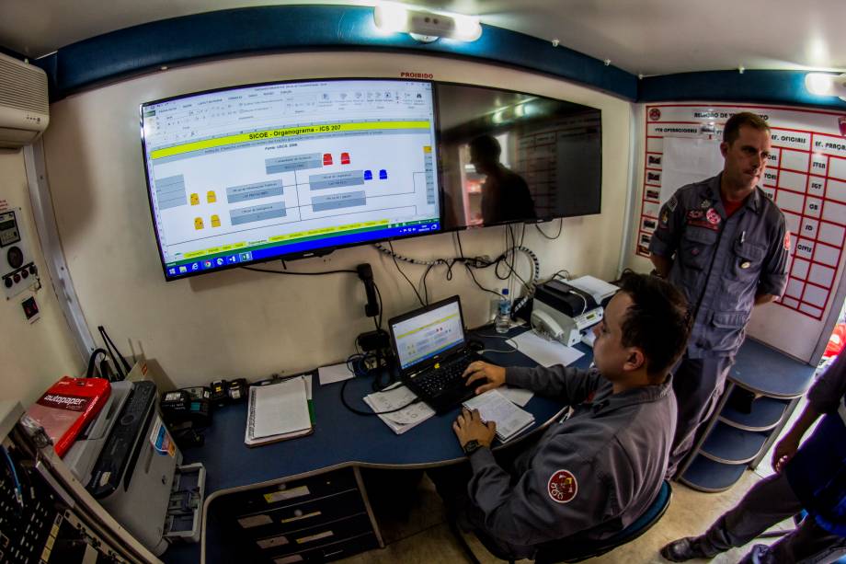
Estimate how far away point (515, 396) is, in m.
1.55
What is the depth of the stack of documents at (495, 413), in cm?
143.9
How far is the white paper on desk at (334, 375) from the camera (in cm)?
175.8
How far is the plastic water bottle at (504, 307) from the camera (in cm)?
207.6
